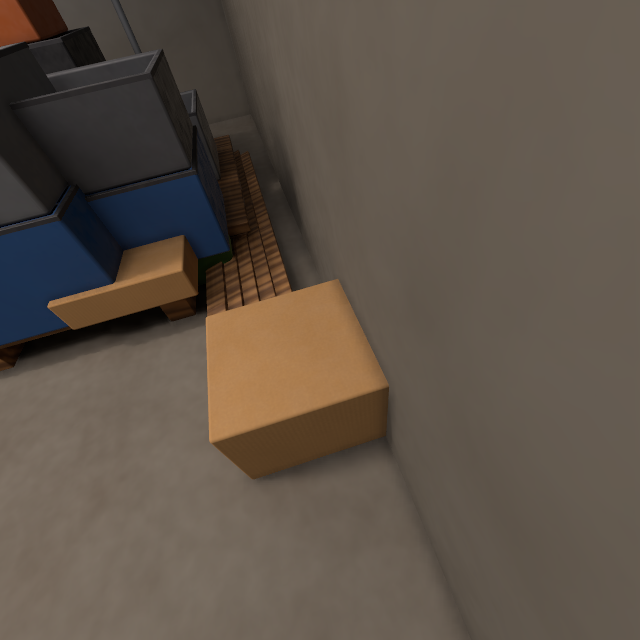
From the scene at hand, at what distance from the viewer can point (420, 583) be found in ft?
2.09

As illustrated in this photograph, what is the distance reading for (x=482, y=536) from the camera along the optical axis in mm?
378

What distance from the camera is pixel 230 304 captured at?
1140 millimetres

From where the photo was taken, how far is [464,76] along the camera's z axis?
0.19 meters

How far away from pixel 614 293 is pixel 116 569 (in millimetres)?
1027

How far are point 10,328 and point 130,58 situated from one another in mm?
1003

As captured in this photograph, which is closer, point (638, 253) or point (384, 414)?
point (638, 253)

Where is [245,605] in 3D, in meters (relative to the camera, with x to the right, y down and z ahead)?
(-0.155, 0.596, 0.652)

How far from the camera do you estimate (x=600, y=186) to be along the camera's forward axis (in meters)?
0.13

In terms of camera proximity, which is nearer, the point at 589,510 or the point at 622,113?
the point at 622,113

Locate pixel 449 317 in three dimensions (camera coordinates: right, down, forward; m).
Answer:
(0.124, -0.002, 0.299)

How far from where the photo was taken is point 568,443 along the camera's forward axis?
7.69 inches

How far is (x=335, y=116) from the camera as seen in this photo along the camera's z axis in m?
0.46

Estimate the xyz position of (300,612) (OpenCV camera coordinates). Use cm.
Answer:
(-4.0, 59.3, 63.4)

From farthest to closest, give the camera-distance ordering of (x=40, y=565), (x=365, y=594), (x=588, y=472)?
(x=40, y=565) > (x=365, y=594) > (x=588, y=472)

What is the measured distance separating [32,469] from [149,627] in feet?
1.93

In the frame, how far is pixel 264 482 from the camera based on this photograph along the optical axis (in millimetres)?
803

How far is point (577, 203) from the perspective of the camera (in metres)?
0.15

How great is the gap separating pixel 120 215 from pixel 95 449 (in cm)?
73.6

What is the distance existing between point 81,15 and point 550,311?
3.47 m

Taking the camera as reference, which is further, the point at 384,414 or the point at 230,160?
the point at 230,160

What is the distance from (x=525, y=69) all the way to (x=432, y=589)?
828 mm

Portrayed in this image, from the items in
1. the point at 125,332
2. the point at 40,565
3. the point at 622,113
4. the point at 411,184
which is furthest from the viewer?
the point at 125,332
